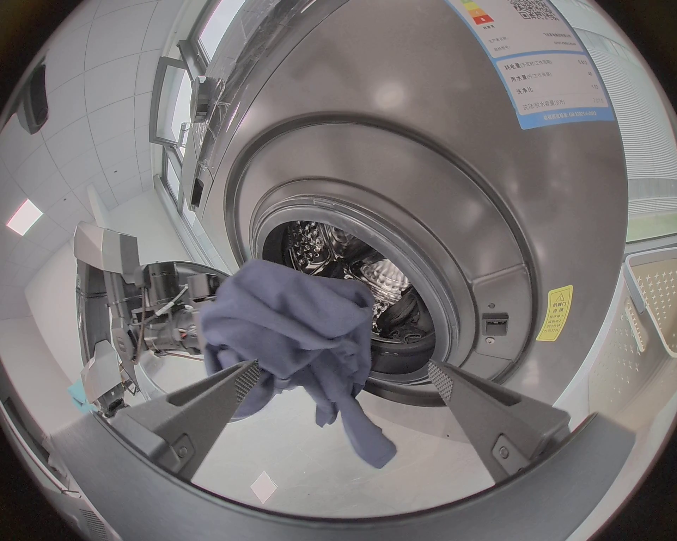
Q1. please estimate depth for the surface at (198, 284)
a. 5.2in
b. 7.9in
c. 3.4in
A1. b.

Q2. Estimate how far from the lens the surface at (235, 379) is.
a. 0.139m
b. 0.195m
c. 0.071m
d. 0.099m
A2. c.

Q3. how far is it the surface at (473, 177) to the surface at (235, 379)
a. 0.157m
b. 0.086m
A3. a.

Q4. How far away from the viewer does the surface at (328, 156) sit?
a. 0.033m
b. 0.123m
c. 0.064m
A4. b.

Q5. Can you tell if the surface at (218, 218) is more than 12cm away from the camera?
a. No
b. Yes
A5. b.

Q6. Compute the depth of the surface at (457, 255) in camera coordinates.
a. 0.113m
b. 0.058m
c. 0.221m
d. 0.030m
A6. a.

